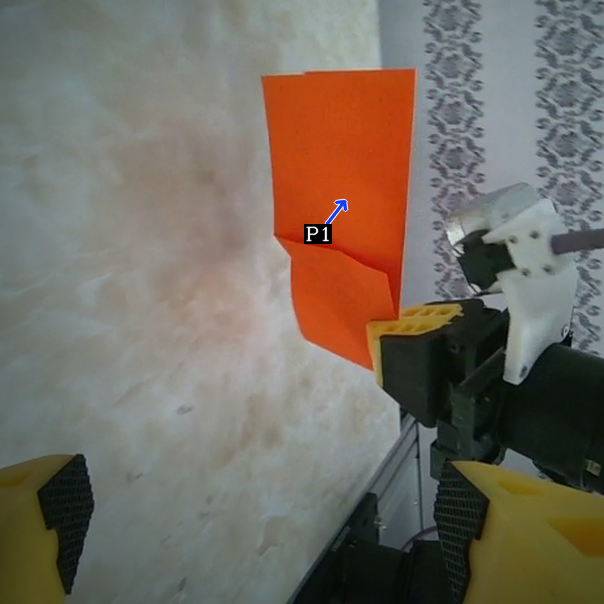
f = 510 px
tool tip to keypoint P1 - 225 mm
